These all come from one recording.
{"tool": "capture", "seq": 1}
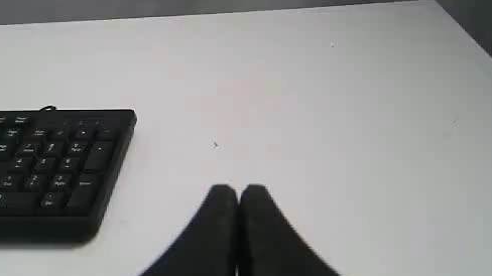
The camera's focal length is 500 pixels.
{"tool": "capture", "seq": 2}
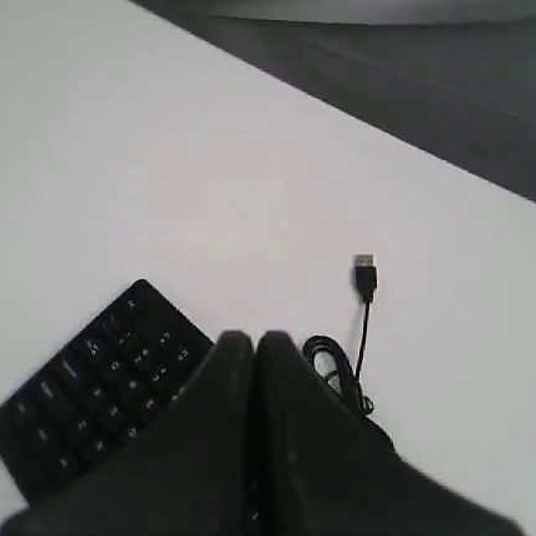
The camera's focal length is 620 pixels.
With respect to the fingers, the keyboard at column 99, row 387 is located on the left.
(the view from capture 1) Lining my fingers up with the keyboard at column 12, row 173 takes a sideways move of 16.2 centimetres left.
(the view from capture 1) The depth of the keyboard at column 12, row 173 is 37.2 centimetres.
